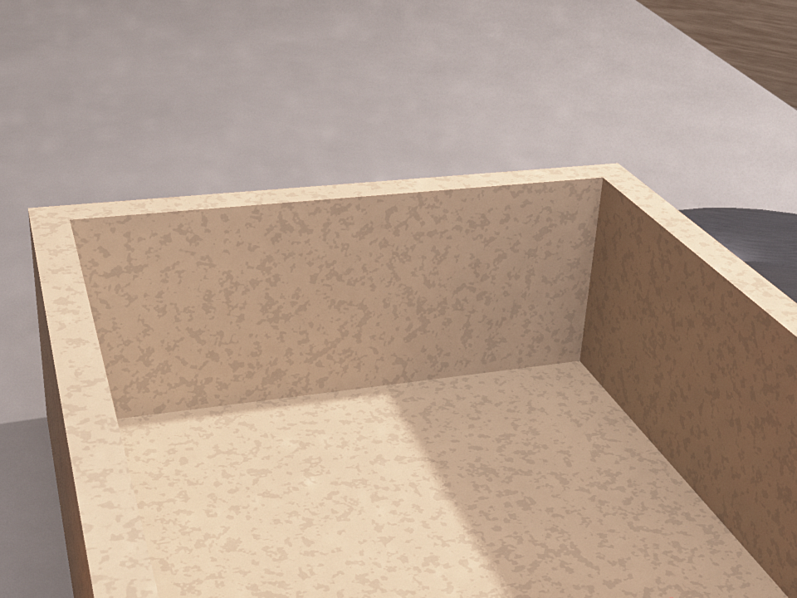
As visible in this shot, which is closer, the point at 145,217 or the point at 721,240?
the point at 145,217

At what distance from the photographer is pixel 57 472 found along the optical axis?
1.221 feet

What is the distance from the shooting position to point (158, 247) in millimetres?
398

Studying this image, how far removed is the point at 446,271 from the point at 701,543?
124 millimetres

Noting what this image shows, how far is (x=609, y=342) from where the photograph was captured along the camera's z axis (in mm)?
446

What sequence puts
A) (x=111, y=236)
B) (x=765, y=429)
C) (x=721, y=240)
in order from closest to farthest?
(x=765, y=429) < (x=111, y=236) < (x=721, y=240)

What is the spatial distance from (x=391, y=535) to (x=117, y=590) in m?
0.145

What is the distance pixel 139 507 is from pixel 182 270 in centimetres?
7.6

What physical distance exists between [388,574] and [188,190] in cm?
29.5

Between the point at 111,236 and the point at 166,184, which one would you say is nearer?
the point at 111,236

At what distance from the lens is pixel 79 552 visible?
0.281m

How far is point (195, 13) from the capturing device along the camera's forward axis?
889 mm

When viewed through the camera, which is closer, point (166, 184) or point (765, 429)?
point (765, 429)

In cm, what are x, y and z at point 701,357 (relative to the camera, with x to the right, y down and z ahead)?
(9.2, 1.8, 38.8)

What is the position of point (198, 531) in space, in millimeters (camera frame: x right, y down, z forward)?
(-58, 67, 370)

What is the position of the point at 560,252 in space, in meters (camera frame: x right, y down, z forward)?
(0.056, -0.016, 0.446)

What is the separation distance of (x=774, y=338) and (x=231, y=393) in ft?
0.587

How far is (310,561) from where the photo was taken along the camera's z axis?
1.183ft

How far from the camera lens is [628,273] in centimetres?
42.7

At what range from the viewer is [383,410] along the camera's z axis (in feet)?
1.422

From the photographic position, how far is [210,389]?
427mm

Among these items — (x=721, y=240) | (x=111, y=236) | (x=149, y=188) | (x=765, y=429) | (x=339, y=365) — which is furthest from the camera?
(x=149, y=188)

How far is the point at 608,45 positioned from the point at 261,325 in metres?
0.515
